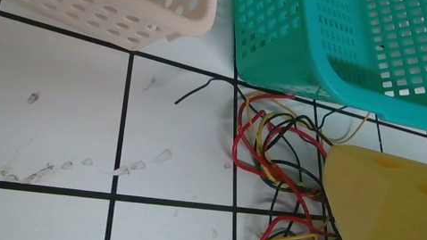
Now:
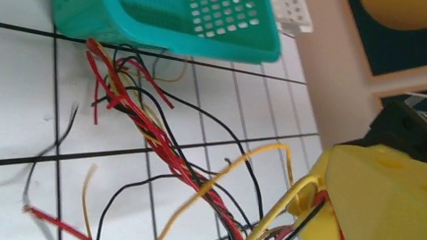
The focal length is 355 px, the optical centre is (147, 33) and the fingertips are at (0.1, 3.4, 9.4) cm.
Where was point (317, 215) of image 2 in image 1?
out of view
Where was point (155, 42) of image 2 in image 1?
[364, 106]
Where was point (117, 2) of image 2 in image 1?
[326, 60]
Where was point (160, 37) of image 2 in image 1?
[368, 100]
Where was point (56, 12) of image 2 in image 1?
[239, 58]
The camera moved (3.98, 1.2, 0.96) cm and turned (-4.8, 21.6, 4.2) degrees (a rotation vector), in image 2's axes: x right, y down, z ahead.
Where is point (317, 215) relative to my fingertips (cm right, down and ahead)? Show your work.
In image 1: out of view, so can't triangulate
Estimated depth ~ 15.9 cm
Right of the camera ~ 7.7 cm
Down from the camera ~ 8.3 cm
From the fingertips = (right, down, depth) - fingertips = (7.7, 8.3, 15.9) - (0.1, 3.4, 9.4) = (7.6, 4.9, 6.5) cm
If I closed now, would that point be between the fingertips? no
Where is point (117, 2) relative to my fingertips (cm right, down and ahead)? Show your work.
In image 1: (326, 60)
Lens distortion: small
Without the rotation = (326, 60) rotated by (4.8, -21.6, -4.2) degrees = (179, 21)
Disparity in x = 179 - 117 = 62 px
Pixels from centre = 179 - 147 = 32 px
Depth = (focal length * move right - pixels from centre * move ahead) / disparity = (355 * 3.98 - 32 * 0.96) / 62 = (1412.9 - 30.72) / 62 = 1382.18 / 62 = 22.3 cm
Right of the camera = (x - centre x) * depth / focal length = (117 - 147) * 22.3 / 355 = -1.9 cm
Down from the camera = (y - centre y) * depth / focal length = (2 - 33) * 22.3 / 355 = -1.9 cm
From the fingertips = (right, down, depth) - fingertips = (-1.9, -1.9, 22.3) - (0.1, 3.4, 9.4) = (-2.0, -5.3, 12.9) cm
If I closed now, would that point be between the fingertips? no
